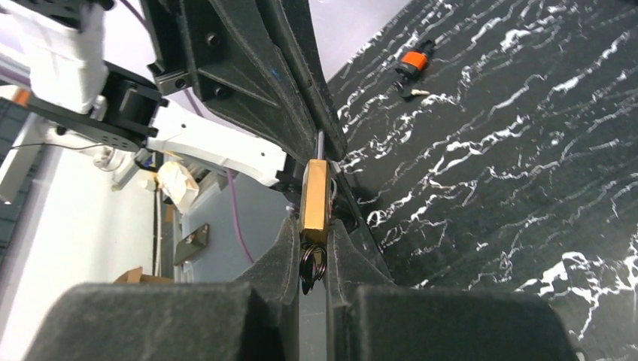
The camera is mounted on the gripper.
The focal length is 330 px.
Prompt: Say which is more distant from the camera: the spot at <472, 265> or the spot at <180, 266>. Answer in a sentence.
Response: My answer is the spot at <180, 266>.

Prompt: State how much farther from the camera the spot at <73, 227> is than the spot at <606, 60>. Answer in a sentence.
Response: It's 1.810 metres deeper.

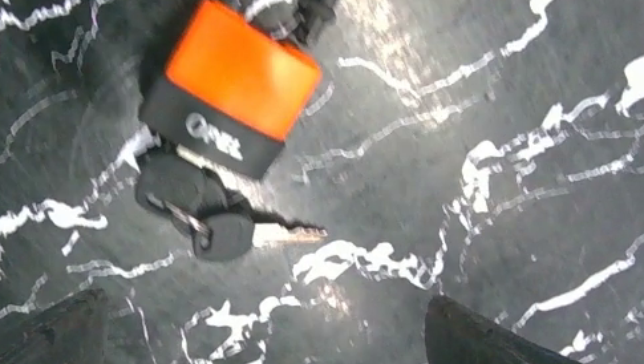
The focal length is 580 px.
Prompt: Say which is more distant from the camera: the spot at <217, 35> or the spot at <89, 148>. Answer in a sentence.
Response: My answer is the spot at <89, 148>.

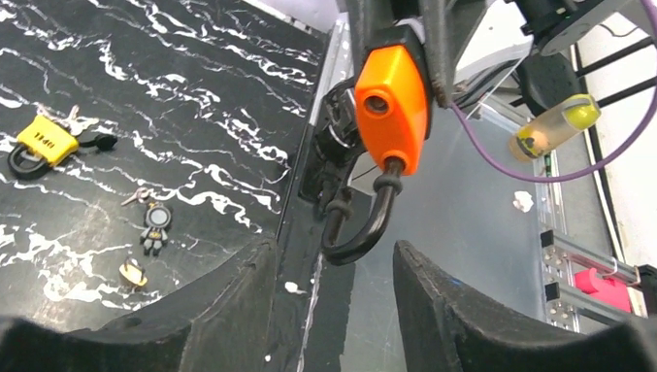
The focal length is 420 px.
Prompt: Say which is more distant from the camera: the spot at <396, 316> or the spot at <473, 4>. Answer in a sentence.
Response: My answer is the spot at <396, 316>.

